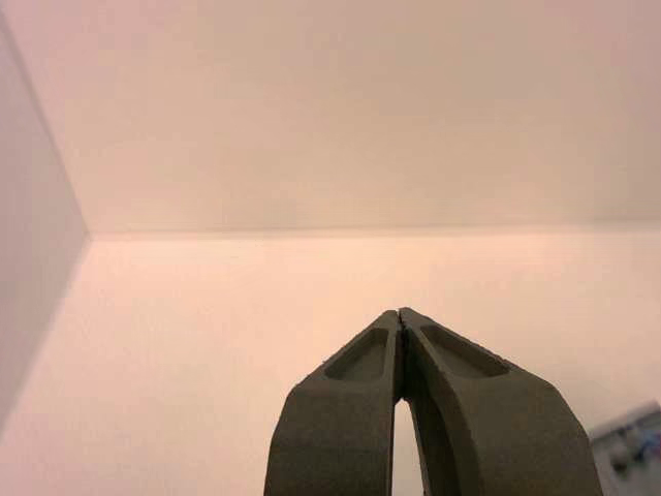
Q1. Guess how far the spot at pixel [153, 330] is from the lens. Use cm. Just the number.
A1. 52.0

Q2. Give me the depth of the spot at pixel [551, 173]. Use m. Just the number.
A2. 0.585

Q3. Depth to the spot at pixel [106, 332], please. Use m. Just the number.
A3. 0.519

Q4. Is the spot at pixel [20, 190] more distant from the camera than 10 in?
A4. yes

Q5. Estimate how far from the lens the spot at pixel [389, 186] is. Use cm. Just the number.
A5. 59.7

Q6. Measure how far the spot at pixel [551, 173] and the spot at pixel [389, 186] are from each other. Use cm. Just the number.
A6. 22.1

